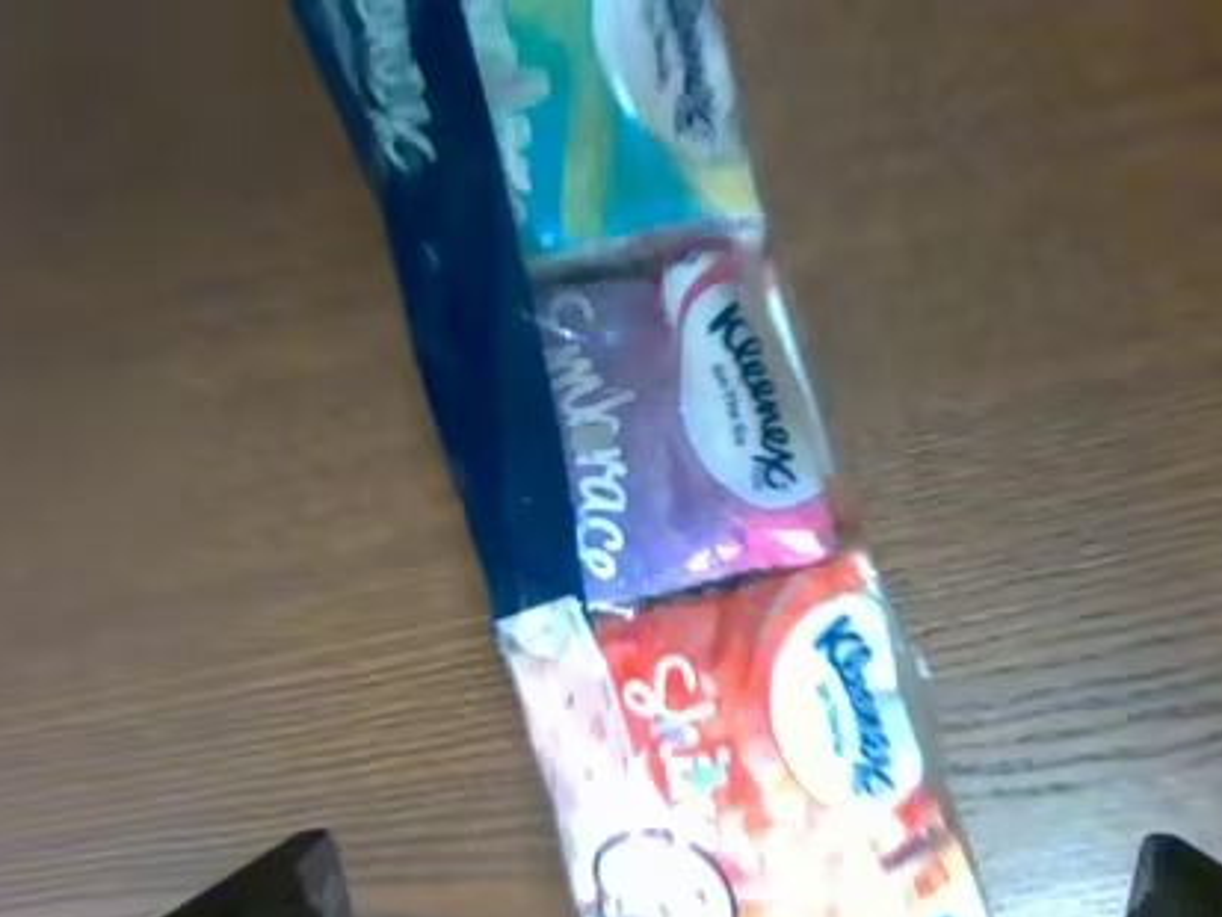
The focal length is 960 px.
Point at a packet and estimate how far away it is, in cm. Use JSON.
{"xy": [608, 75], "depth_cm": 14.3}
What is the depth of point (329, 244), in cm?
21.1
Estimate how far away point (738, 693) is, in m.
0.154
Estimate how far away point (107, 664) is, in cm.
21.9
